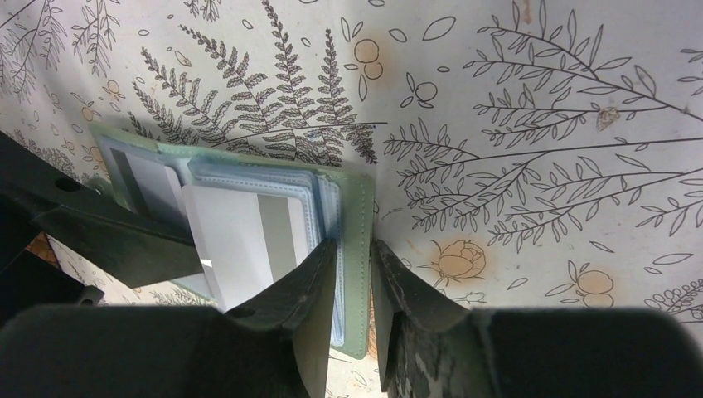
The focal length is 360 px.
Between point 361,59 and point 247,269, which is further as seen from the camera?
point 247,269

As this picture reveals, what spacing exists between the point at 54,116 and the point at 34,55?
0.112 feet

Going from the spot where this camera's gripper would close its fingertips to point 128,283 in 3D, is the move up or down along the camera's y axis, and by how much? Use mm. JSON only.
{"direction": "down", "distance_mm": 25}

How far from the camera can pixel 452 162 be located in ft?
0.404

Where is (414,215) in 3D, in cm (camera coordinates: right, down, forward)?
(2.3, 0.5, 13.8)

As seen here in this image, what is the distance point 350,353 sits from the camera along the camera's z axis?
7.30 inches

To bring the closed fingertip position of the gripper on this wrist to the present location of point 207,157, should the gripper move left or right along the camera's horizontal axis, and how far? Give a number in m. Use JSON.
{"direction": "left", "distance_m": 0.064}

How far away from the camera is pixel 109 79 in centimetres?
17.7

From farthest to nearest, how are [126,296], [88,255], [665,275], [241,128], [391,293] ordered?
1. [126,296]
2. [88,255]
3. [241,128]
4. [665,275]
5. [391,293]

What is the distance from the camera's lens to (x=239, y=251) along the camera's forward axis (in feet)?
0.537

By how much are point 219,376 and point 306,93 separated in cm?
11.5

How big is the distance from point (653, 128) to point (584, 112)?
17mm

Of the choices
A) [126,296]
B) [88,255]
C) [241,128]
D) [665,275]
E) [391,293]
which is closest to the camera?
[391,293]

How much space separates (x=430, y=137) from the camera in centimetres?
12.3

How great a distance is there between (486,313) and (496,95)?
9.2 cm

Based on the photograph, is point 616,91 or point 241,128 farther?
point 241,128

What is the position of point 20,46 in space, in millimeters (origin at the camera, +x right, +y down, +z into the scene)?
(-185, -86, 197)

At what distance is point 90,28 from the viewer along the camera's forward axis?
0.168 m

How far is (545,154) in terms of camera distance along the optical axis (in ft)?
0.361

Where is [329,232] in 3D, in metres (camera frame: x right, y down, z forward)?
(-0.011, 0.012, 0.151)

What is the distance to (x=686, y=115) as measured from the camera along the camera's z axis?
0.092 m

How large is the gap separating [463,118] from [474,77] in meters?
0.013

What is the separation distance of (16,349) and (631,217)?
13.7 cm

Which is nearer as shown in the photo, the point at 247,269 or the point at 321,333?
the point at 321,333

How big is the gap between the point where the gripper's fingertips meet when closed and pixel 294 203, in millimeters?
30

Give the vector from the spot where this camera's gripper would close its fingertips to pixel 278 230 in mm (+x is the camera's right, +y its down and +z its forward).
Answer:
(-31, -7, 1)

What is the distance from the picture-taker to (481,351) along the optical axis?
0.107 ft
